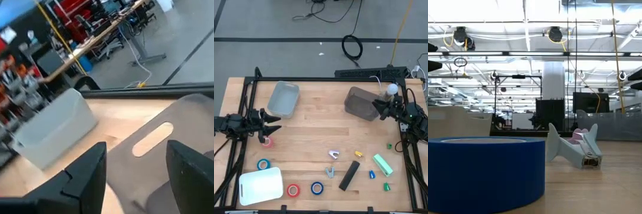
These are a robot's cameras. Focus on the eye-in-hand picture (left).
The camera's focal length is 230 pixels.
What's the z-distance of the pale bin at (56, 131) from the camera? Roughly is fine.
0.51 metres.
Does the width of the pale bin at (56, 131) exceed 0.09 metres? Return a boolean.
True
